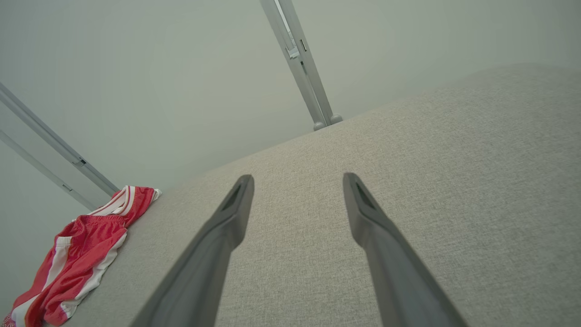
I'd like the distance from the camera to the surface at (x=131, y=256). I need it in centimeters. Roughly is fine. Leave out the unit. 38
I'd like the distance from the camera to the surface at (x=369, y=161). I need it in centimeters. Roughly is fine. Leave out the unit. 30
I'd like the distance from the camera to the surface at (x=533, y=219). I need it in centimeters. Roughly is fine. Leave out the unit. 17
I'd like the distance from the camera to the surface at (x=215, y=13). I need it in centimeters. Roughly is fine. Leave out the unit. 59
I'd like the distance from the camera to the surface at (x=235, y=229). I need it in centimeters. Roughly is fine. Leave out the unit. 9
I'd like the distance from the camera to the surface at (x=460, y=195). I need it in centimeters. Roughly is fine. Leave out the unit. 21
